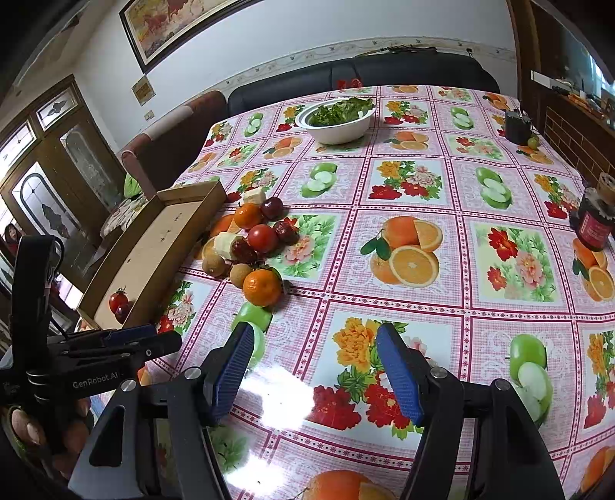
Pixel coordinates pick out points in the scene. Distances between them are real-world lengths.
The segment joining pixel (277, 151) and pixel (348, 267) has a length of 33.4 cm.
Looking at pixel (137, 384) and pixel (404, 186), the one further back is pixel (404, 186).
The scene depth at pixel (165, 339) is 16.0 cm.
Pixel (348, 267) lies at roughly 22.5 cm from the camera.
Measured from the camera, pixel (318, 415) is 14.7 cm away.
